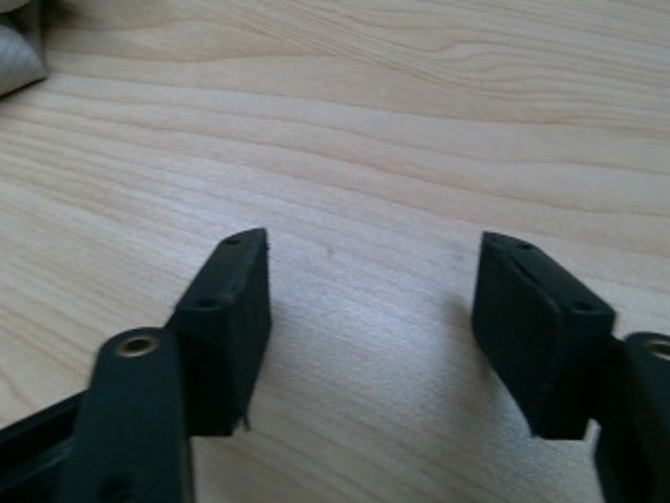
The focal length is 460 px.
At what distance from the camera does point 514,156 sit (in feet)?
0.44

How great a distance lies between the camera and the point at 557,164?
133 millimetres

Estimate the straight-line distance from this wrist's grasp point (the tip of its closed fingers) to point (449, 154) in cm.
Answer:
4.8

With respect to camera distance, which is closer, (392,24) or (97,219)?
(97,219)

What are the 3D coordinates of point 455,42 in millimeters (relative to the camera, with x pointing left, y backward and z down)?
(-43, -161, -74)

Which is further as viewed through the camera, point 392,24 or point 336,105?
point 392,24

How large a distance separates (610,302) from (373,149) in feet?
0.24

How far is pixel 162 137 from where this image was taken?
13.6 centimetres

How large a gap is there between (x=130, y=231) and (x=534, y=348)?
0.329 ft

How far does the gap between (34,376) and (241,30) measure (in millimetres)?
128

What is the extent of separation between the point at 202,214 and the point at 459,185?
72 mm

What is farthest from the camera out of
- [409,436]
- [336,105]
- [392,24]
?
[392,24]

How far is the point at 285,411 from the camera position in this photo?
98mm

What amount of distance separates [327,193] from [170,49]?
0.272 feet

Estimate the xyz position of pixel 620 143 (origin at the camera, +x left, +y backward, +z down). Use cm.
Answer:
(-8.7, -13.7, -3.3)

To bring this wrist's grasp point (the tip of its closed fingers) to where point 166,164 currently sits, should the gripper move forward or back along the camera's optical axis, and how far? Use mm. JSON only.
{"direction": "forward", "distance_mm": 19}

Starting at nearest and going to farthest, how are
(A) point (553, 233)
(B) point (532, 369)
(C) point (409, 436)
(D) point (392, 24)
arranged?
(B) point (532, 369), (C) point (409, 436), (A) point (553, 233), (D) point (392, 24)

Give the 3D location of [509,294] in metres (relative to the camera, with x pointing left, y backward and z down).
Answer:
(-0.030, -0.078, 0.007)

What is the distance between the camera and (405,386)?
100 mm

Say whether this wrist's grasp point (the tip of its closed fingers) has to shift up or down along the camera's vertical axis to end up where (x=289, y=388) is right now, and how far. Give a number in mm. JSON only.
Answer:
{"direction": "down", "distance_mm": 24}

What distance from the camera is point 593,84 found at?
151 mm

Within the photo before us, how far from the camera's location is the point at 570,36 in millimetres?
163

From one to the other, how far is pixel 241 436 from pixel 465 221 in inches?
3.04

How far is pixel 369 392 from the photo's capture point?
0.327 ft

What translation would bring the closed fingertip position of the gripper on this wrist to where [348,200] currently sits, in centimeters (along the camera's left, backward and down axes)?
(0.5, -1.3, -2.1)

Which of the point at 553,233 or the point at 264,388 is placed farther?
the point at 553,233

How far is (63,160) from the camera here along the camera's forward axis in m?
0.13
